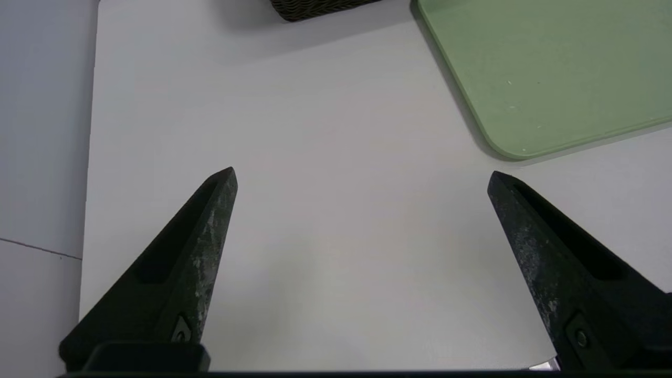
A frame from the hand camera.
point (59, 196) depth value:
35 cm
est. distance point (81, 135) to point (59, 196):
9 cm
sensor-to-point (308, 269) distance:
31 cm
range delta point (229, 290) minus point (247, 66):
-11 cm
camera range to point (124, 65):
44 cm
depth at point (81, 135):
40 cm
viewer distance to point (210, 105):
40 cm
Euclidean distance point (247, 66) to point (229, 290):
27 cm
